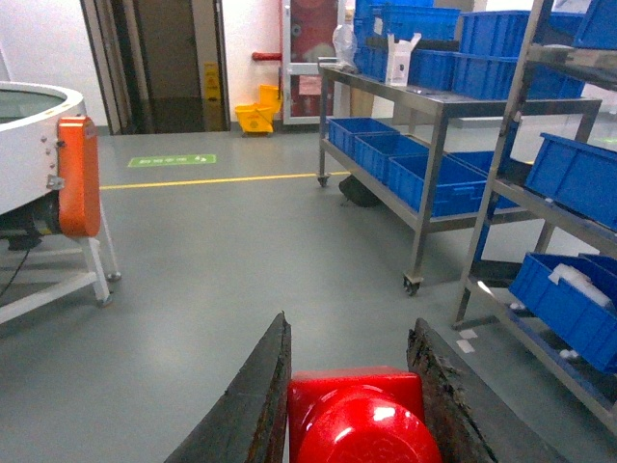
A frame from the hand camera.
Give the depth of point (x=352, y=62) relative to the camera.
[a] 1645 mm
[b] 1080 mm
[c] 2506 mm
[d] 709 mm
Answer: [c]
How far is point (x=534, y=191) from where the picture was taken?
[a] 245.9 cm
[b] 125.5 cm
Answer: [b]
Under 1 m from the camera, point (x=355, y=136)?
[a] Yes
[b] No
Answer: [b]
